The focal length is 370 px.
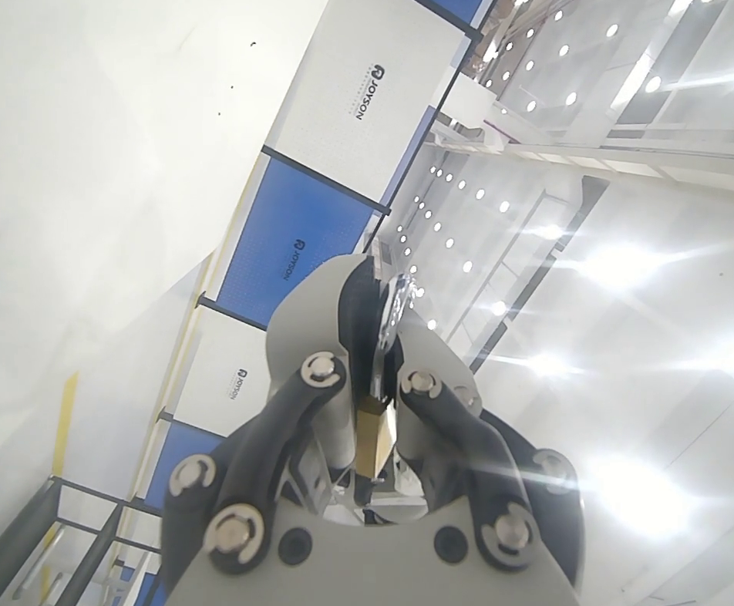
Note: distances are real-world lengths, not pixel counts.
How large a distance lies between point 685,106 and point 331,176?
13.293ft

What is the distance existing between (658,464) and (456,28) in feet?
15.736

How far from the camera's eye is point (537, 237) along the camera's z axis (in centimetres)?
549.6

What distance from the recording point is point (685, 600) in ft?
11.159

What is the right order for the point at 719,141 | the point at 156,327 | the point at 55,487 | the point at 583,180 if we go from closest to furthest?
the point at 55,487
the point at 156,327
the point at 719,141
the point at 583,180

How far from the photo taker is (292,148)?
3156 mm

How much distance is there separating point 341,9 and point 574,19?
16.452 ft

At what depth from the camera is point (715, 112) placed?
3.385 meters

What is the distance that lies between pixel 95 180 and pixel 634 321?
5.195 metres

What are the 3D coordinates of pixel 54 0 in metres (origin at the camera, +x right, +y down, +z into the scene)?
(-0.122, -0.117, 0.133)

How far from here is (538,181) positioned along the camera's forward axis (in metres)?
5.617

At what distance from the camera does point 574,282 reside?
4.953 meters

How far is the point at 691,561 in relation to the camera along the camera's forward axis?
345.2cm

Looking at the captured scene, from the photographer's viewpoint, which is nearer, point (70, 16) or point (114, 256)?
point (70, 16)

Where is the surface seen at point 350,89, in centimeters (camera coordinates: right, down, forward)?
(-13.4, -170.6, 289.3)

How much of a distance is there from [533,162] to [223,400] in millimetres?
5837

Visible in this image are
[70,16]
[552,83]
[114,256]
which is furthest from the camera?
[552,83]

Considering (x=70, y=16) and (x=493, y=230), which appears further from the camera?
(x=493, y=230)

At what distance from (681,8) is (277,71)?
6.023m

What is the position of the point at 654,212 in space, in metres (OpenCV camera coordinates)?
(3.419, -1.073, 4.090)

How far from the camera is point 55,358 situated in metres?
0.283

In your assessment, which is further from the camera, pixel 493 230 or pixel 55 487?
pixel 493 230

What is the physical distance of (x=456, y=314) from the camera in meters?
6.840
